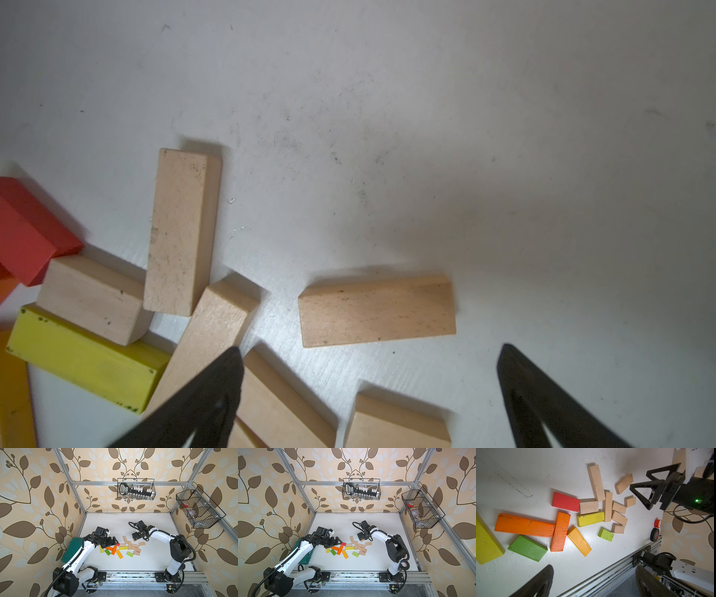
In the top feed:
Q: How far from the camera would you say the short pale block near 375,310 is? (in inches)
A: 6.0 inches.
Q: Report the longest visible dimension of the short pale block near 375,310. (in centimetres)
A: 9.4 centimetres.
